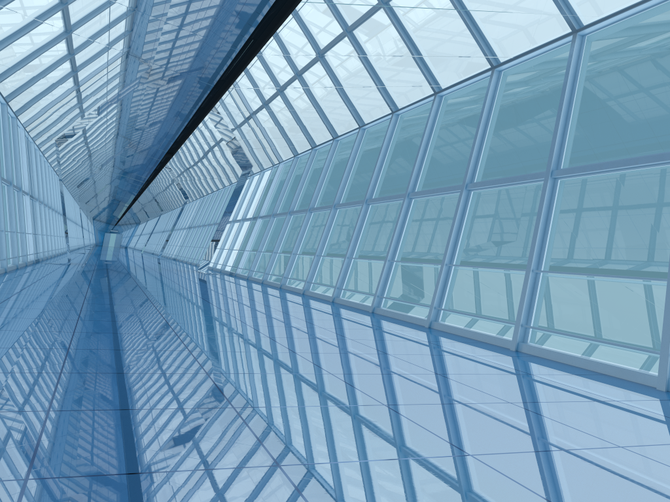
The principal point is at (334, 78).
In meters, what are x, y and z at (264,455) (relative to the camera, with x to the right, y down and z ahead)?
(-0.33, 1.75, 2.57)

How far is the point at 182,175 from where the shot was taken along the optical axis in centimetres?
2355

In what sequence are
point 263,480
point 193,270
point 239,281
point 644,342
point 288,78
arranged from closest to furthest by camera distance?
1. point 263,480
2. point 288,78
3. point 239,281
4. point 193,270
5. point 644,342

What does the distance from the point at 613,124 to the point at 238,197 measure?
40.4m

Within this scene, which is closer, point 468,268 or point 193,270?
point 193,270

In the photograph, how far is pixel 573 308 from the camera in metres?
43.5

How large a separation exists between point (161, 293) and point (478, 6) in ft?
27.3

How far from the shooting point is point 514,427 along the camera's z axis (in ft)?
11.1

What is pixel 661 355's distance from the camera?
5.03 m

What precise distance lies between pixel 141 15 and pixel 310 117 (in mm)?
6386

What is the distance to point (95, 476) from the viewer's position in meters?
2.20

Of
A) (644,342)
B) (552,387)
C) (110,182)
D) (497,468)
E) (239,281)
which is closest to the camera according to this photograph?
(497,468)

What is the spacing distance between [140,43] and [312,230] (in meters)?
26.0

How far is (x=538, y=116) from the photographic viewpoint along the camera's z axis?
1891 inches

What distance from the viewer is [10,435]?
8.45 feet

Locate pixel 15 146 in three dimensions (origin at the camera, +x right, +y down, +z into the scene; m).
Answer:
(-10.15, 2.17, 17.59)

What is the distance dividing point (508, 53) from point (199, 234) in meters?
29.0

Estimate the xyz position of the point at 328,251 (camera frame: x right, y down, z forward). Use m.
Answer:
(-0.39, 9.91, 31.61)

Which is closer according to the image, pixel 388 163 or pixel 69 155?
pixel 69 155

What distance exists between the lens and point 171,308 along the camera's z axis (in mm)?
8383

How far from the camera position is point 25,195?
18773 mm

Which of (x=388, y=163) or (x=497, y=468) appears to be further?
(x=388, y=163)

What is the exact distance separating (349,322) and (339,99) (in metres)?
4.58
